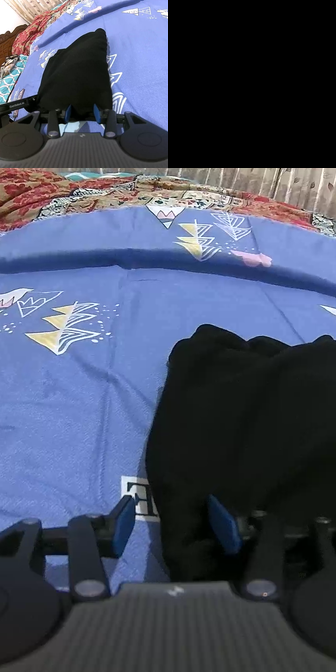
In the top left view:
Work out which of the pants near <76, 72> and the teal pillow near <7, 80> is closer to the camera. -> pants
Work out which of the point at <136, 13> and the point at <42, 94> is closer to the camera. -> point at <42, 94>
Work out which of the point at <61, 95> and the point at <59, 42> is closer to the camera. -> point at <61, 95>
